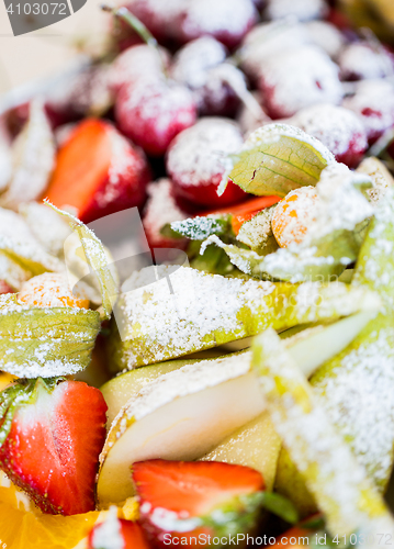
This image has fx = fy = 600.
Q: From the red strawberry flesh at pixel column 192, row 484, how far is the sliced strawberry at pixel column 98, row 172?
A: 115 mm.
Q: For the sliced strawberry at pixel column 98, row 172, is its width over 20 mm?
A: Yes.
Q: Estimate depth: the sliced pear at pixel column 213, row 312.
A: 165 mm.
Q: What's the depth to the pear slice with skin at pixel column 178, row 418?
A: 149 mm.
